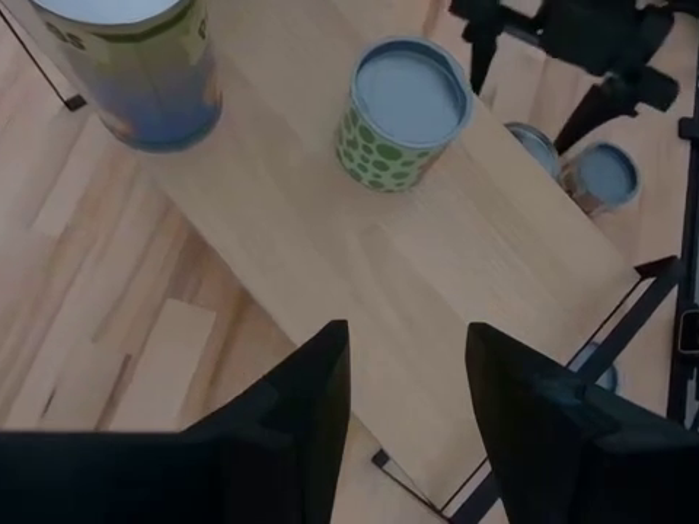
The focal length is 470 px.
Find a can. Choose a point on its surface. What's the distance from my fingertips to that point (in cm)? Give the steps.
Where the fingertips would meet: at (418, 349), depth ~ 11.0 cm
Can: at (411, 101), depth ~ 24.1 cm
Forward = object depth - fingertip depth = 24.1 - 11.0 = 13.1 cm
Right of the fingertips ~ 0.9 cm
Down from the fingertips ~ -10.4 cm
Total distance = sqrt(forward**2 + right**2 + down**2) = sqrt(13.1**2 + 0.9**2 + (-10.4)**2) = 16.8 cm
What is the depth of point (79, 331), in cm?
36.0
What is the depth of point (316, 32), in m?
0.302
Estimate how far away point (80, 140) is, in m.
0.395
